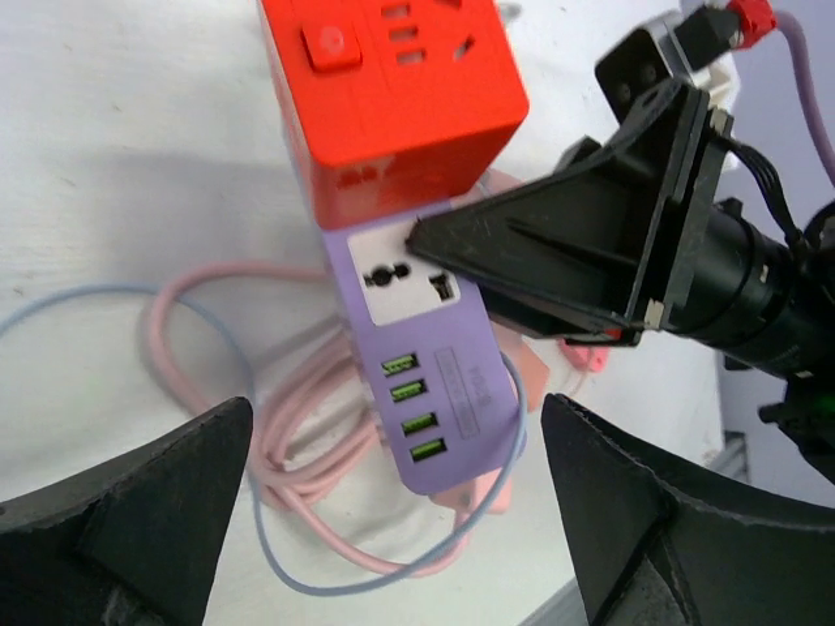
Would a camera move just long enough to touch the purple socket strip near (424, 367) be too short to touch the red cube near (393, 91)? Answer: no
Would the red cube near (393, 91) need a longer hook than the purple socket strip near (424, 367) to pull it in to the camera? Answer: no
